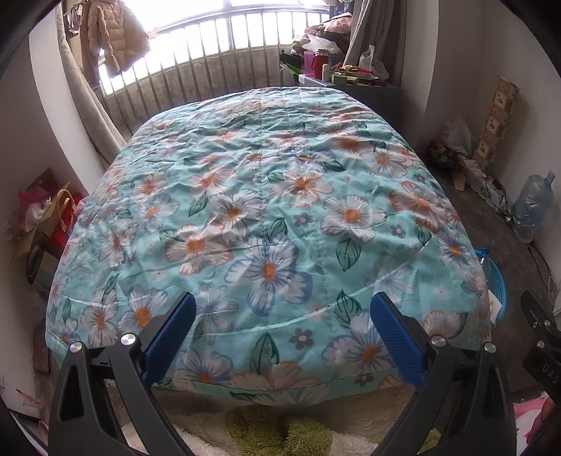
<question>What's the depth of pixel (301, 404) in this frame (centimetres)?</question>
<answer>14.4</answer>
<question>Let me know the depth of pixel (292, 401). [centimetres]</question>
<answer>14.3</answer>
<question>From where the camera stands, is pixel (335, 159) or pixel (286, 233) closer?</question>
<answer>pixel (286, 233)</answer>
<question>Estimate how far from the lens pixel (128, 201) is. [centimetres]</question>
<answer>26.1</answer>
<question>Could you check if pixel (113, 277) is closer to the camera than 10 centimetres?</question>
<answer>Nope.</answer>
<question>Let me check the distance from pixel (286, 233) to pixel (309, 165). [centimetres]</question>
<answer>11.6</answer>
